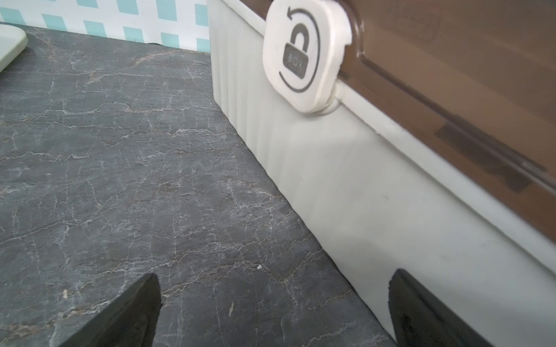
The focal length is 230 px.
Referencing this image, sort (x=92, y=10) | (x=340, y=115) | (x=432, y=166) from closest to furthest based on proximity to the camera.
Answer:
(x=432, y=166), (x=340, y=115), (x=92, y=10)

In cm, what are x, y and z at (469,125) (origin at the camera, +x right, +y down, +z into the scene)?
(6.4, -1.5, 7.8)

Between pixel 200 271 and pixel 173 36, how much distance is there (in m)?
0.396

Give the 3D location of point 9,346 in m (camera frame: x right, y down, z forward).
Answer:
(-0.150, 0.090, 0.128)

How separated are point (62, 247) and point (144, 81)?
217mm

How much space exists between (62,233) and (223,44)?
0.188 m

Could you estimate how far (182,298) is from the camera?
0.162 metres

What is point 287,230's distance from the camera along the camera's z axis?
0.687ft

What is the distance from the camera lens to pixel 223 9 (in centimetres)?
17.1

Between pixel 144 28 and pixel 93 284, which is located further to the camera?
pixel 144 28

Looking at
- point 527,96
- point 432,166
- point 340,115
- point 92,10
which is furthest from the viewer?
point 92,10

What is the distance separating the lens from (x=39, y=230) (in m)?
0.164

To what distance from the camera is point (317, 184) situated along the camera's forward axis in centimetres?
15.4

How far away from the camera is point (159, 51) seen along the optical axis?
13.92 inches

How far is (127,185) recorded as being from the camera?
0.203 meters

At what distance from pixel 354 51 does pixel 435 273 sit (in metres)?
0.099

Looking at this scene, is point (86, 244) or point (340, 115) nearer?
point (340, 115)

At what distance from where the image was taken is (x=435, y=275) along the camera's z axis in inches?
4.23

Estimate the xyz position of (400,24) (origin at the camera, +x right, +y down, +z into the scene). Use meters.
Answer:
(0.045, -0.052, 0.084)

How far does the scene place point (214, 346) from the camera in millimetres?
151

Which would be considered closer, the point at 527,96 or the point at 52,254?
the point at 527,96

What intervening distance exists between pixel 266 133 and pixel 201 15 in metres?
0.317

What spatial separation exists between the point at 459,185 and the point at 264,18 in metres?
0.130
